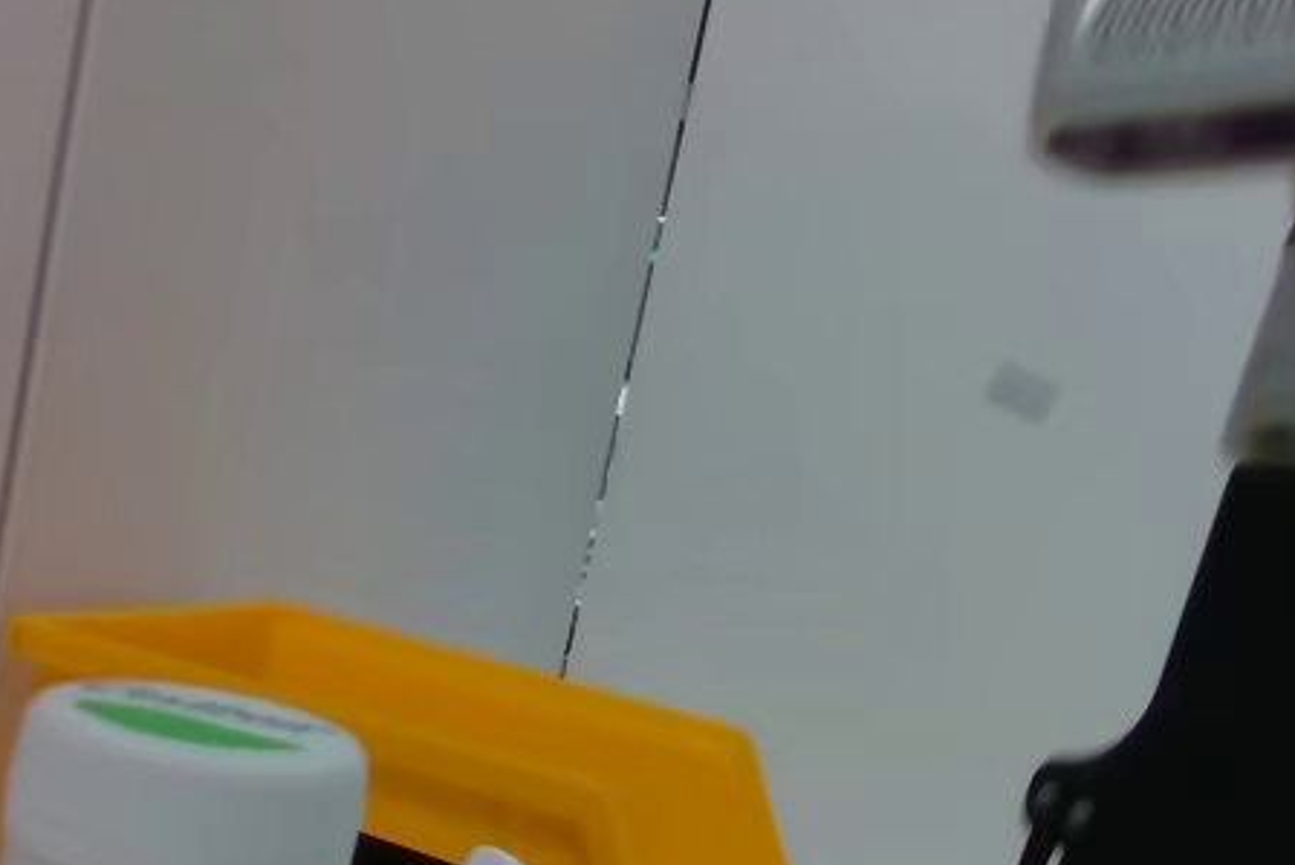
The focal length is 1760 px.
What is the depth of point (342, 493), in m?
0.70
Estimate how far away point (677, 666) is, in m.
0.90
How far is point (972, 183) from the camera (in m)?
0.83
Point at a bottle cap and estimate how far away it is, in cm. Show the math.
Location: (180, 820)
Endpoints: (10, 798), (352, 855)
Span in the image = √((352 − 10)² + (855 − 798)²) = 347 px
Real span ≈ 3.1 cm
Distance = focal length × real span ÷ span in the image = 1760 × 3.1 ÷ 347 = 15.7 cm
